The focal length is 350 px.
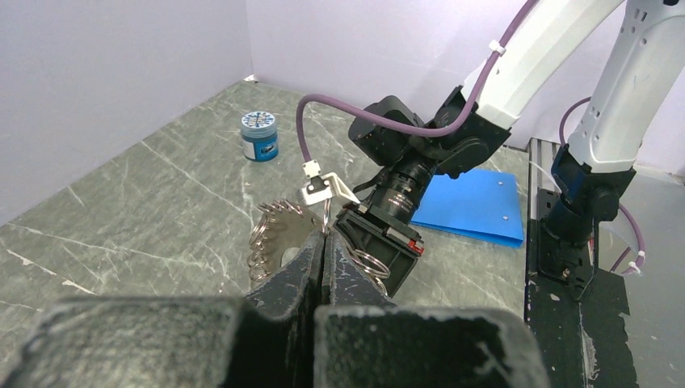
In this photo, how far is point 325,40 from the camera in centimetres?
80.7

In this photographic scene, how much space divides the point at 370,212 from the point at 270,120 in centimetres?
31.9

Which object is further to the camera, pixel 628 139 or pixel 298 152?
pixel 298 152

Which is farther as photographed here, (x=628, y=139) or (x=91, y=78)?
(x=91, y=78)

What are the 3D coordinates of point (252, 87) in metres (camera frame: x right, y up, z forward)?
(-0.221, 0.269, 0.862)

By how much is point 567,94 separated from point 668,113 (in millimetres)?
168

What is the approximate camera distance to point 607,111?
392 millimetres

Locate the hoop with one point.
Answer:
(275, 234)

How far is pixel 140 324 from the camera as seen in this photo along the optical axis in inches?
1.28

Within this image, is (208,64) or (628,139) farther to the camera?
(208,64)

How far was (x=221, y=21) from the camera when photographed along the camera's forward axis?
77.7cm

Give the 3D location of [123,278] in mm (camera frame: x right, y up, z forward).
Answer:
(-280, -105, 443)

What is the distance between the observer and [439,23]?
0.688m

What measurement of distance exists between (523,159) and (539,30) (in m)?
0.426

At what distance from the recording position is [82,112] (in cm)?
55.6

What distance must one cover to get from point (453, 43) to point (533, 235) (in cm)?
41.0

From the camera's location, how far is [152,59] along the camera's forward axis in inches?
25.34

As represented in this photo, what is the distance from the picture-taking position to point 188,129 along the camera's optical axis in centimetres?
70.5
